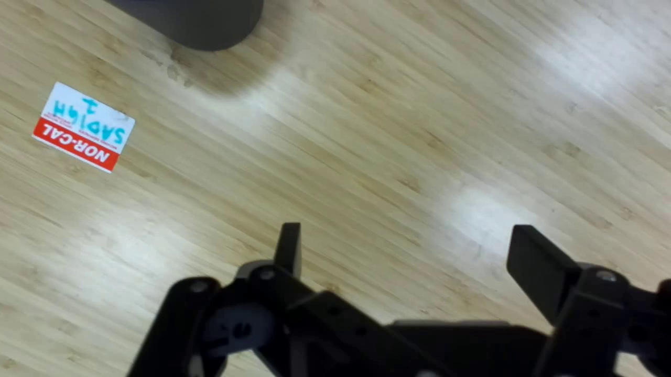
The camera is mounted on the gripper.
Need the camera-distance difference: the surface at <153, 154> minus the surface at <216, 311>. Roughly 0.142 meters.
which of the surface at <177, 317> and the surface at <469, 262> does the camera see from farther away That would be the surface at <469, 262>.
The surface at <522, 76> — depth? It's roughly 0.259 meters from the lens.
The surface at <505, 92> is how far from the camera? Roughly 0.260 meters from the viewpoint.
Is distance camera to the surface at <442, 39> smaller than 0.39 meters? yes
